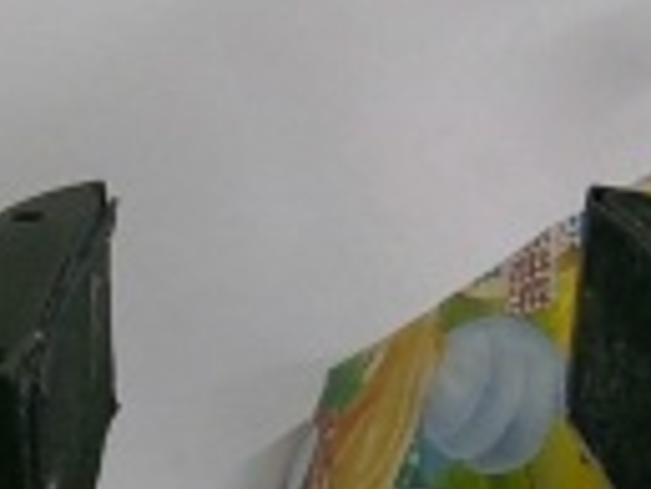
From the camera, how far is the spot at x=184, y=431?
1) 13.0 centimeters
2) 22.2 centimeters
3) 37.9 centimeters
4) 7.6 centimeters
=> 2)
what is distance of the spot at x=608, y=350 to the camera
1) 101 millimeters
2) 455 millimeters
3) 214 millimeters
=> 1)
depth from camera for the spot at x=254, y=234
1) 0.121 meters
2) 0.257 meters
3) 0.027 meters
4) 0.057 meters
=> 2)
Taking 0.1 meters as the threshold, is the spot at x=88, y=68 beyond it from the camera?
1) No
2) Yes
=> 2)
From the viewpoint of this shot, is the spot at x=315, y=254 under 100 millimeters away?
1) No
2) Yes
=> 1)
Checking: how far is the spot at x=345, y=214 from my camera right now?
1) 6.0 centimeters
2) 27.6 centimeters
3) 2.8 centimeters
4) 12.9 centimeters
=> 2)
